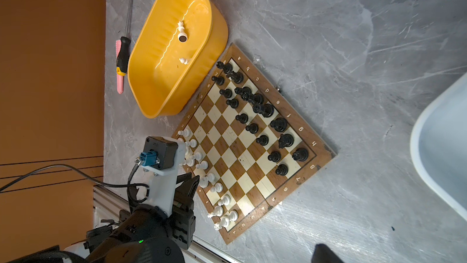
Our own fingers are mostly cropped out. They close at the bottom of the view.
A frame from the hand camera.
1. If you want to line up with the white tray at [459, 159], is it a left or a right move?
right
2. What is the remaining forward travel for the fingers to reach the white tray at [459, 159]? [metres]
0.107
